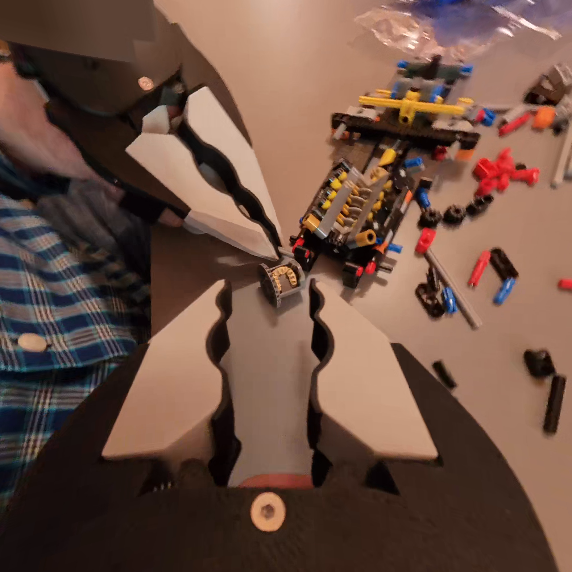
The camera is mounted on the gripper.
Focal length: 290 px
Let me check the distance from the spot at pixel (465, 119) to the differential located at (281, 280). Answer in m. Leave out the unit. 0.192
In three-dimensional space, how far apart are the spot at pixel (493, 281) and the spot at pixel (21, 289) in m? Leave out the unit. 0.263
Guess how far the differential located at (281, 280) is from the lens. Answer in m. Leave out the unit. 0.184
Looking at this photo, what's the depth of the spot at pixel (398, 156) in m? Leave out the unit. 0.232
